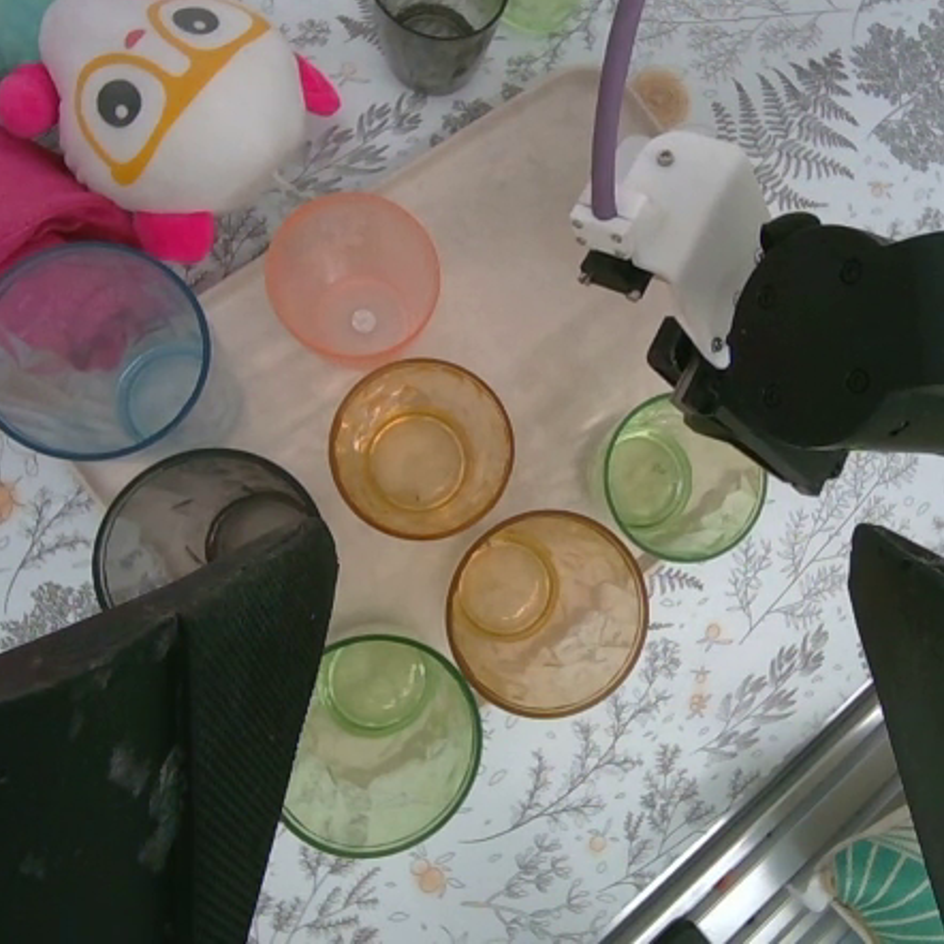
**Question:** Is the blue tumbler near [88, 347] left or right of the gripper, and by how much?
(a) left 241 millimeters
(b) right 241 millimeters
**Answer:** (a) left 241 millimeters

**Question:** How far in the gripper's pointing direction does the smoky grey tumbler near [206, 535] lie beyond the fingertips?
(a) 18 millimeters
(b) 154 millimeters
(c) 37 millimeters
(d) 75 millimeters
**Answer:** (b) 154 millimeters

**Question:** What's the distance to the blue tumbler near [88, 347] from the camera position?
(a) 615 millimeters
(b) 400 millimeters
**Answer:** (b) 400 millimeters

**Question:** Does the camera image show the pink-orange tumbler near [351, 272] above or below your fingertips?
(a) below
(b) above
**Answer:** (b) above

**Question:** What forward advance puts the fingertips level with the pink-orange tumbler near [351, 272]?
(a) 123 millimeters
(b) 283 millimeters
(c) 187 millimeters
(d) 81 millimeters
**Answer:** (b) 283 millimeters

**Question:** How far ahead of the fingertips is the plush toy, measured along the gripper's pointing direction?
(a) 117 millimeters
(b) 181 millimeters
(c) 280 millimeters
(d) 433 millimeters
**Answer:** (c) 280 millimeters

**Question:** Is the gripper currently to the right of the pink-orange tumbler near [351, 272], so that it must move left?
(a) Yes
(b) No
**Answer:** (a) Yes

